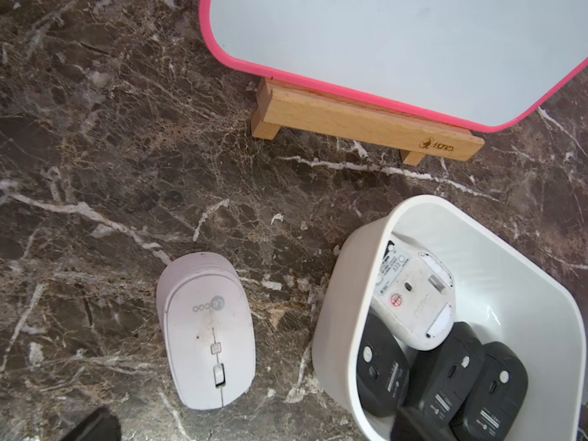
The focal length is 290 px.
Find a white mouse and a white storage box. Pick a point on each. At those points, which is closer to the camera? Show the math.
White mouse: pixel (205, 320), depth ~ 17.8 cm
White storage box: pixel (517, 307), depth ~ 28.6 cm
Comparison: 17.8 < 28.6
Answer: white mouse
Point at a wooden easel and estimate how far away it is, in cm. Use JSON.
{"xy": [295, 107], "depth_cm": 18.0}
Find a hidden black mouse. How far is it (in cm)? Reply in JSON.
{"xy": [381, 359], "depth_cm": 22.0}
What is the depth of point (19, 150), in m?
0.18
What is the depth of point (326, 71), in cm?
18.6
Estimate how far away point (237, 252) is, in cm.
22.1
